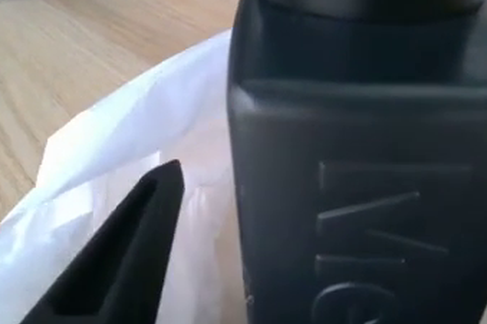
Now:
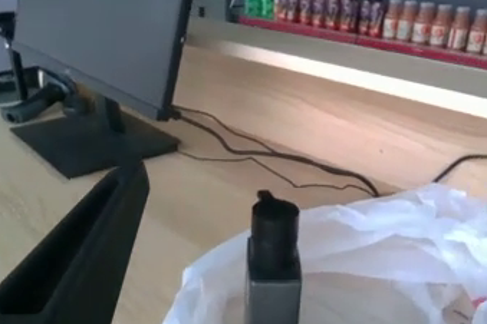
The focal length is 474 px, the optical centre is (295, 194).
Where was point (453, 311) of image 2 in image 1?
out of view
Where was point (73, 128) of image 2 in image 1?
out of view
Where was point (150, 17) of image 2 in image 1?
out of view
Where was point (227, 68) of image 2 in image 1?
out of view
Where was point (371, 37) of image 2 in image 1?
out of view
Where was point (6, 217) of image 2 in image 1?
out of view
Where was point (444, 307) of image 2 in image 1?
out of view
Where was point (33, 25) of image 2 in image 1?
out of view
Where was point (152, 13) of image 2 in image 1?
out of view
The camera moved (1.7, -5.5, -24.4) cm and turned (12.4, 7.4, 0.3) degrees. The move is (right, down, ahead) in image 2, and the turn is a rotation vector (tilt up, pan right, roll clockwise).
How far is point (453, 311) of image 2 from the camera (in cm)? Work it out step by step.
In image 1: out of view, so can't triangulate
Estimated depth: about 39.5 cm
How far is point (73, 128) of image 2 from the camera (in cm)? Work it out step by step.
In image 1: out of view, so can't triangulate
Estimated depth: about 73.5 cm
